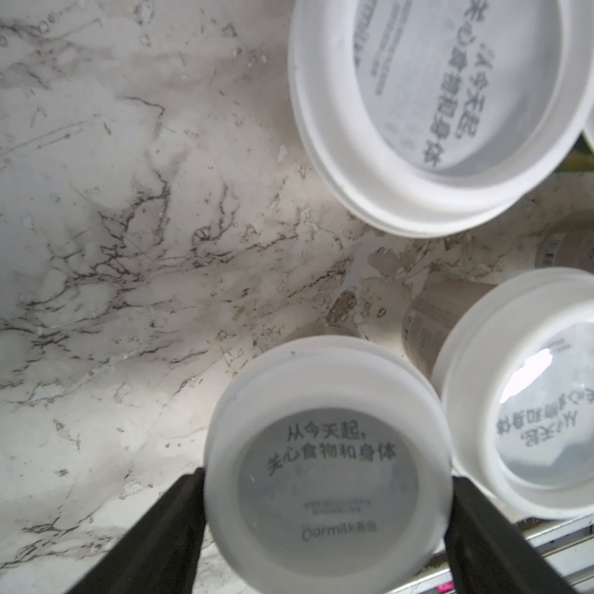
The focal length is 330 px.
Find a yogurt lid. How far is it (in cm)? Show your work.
Location: (443, 95)
Opposite edges: (295, 118), (586, 118)
Size in the image = 586 - 295 = 291 px
True size ~ 6.3 cm
Distance from the camera = focal length * true size / size in the image = 330 * 6.3 / 291 = 7.1 cm
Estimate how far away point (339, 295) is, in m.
0.155
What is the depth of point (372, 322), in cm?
16.0
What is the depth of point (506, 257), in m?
0.161
